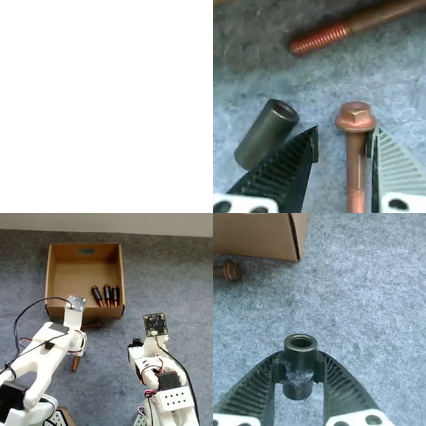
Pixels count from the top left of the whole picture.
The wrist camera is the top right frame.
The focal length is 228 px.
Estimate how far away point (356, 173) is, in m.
0.12
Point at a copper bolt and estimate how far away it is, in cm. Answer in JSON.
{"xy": [356, 128], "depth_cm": 10.7}
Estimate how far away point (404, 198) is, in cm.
7.6
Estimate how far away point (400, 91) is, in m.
0.12
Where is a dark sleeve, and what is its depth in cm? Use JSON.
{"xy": [267, 134], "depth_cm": 10.7}
